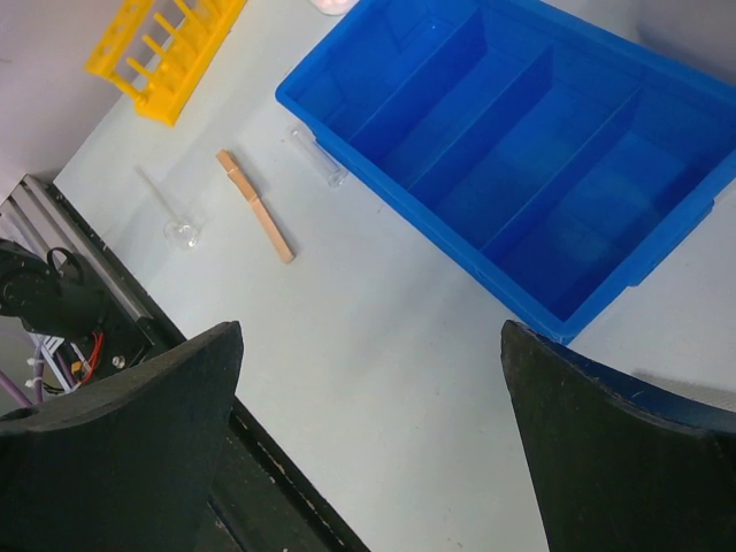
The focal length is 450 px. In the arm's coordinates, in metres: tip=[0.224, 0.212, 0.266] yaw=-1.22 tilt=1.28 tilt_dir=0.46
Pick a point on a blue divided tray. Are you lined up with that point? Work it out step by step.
Blue divided tray: pixel (550, 150)
Spot straight below the gripper: (476, 403)
Error right in the image: about 0.087 m
Error up in the image: about 0.216 m
Image right, in the arm's axes = (cos(yaw), sin(yaw)) = (cos(-1.22), sin(-1.22)) = (0.344, -0.939)
Image up, in the arm's axes = (-sin(yaw), cos(yaw)) = (0.939, 0.344)
Move = error right * image right + error up * image up = 0.087 * (0.344, -0.939) + 0.216 * (0.939, 0.344) = (0.233, -0.007) m
Target = tip + move = (0.224, 0.212) + (0.233, -0.007) = (0.457, 0.205) m
Distance to move = sqrt(0.233^2 + (-0.007)^2) = 0.233 m
Lined up (within 0.02 m)? 0.233 >= 0.02, so no
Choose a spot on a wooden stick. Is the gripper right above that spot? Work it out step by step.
Wooden stick: pixel (225, 160)
Spot straight below the gripper: (476, 403)
Error right in the image: about -0.263 m
Error up in the image: about 0.283 m
Image right, in the arm's axes = (cos(yaw), sin(yaw)) = (cos(-1.22), sin(-1.22)) = (0.344, -0.939)
Image up, in the arm's axes = (-sin(yaw), cos(yaw)) = (0.939, 0.344)
Move = error right * image right + error up * image up = -0.263 * (0.344, -0.939) + 0.283 * (0.939, 0.344) = (0.175, 0.344) m
Target = tip + move = (0.224, 0.212) + (0.175, 0.344) = (0.399, 0.556) m
Distance to move = sqrt(0.175^2 + 0.344^2) = 0.386 m
Lined up (within 0.02 m)? 0.386 >= 0.02, so no
